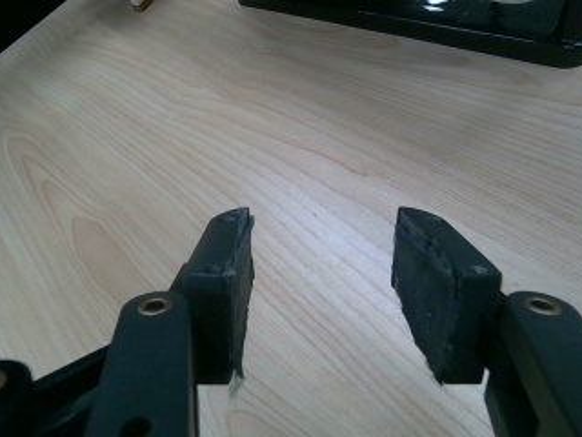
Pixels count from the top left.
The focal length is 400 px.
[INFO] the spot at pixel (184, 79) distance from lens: 0.308 m
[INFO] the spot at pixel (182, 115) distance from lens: 0.285 m
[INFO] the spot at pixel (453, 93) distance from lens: 0.219 m
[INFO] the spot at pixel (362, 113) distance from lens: 0.233 m
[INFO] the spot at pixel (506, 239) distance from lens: 0.170 m
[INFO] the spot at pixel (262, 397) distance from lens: 0.169 m
